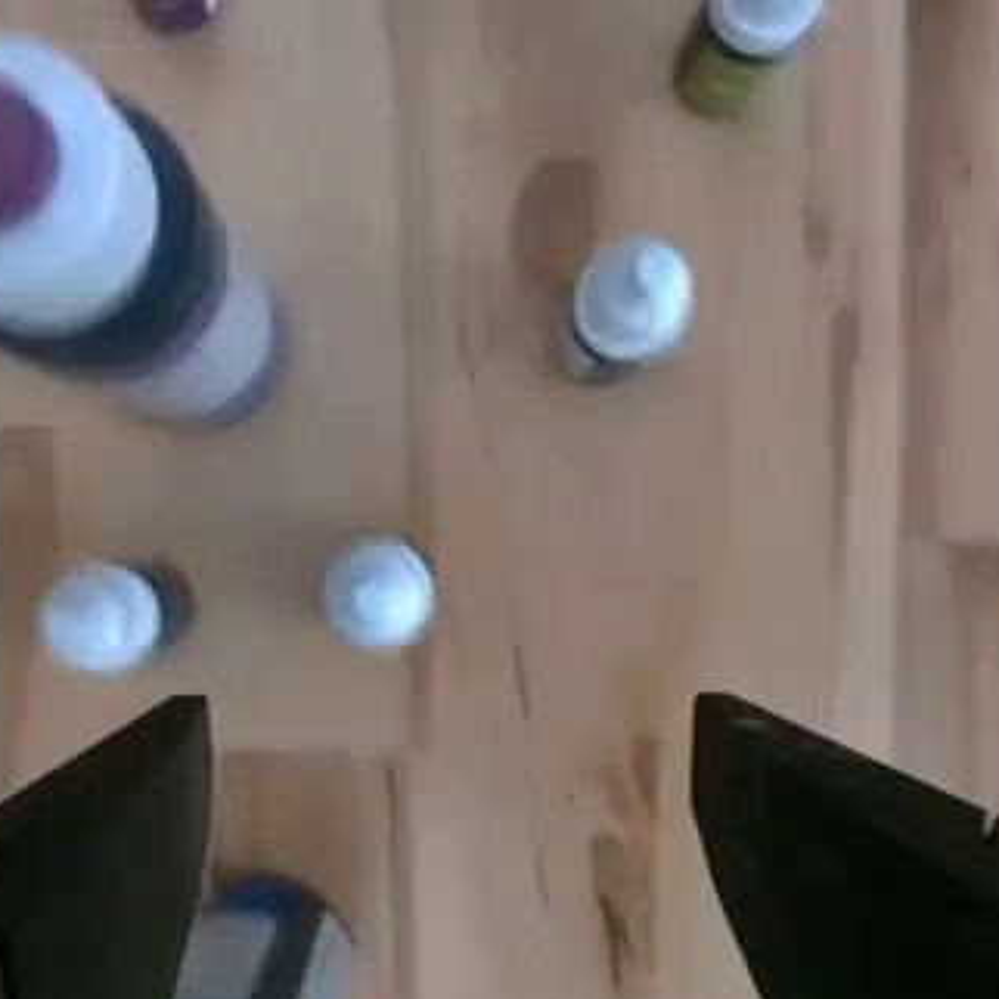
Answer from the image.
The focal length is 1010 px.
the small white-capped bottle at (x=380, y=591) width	1.8 cm
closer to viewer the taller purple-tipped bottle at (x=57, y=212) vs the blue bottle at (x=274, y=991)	the taller purple-tipped bottle
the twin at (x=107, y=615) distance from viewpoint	16.0 cm
